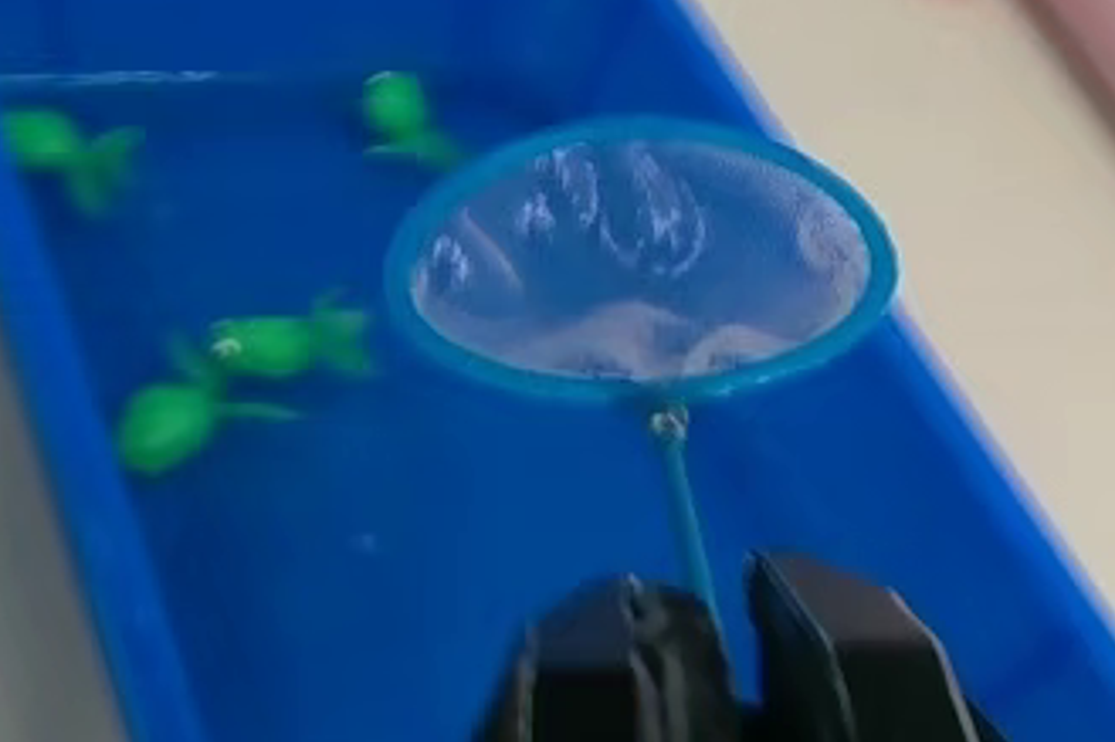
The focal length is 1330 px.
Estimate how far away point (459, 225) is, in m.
0.205
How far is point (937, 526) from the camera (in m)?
0.307
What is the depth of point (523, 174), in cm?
21.0
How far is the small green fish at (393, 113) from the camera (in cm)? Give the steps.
Actual size ≈ 2.6 cm
Edges: (373, 80), (424, 164)
Size in pixels = √((424 − 373)² + (164 − 80)²) = 98 px
Depth = focal length × actual size ÷ size in pixels = 1330 × 2.6 ÷ 98 = 35.3 cm
